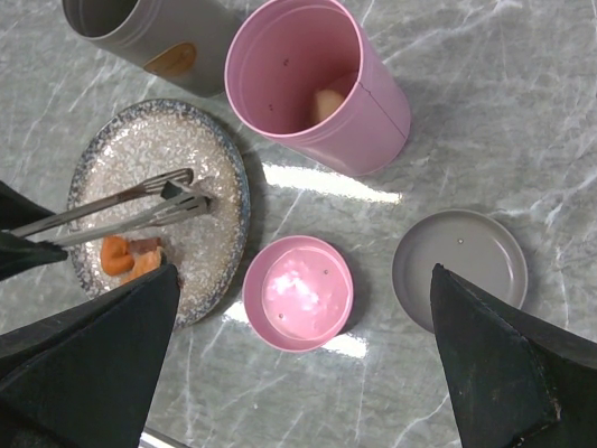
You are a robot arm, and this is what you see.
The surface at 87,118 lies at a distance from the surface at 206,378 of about 38.1 cm.
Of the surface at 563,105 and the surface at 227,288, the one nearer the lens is the surface at 563,105.
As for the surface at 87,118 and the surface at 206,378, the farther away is the surface at 87,118.
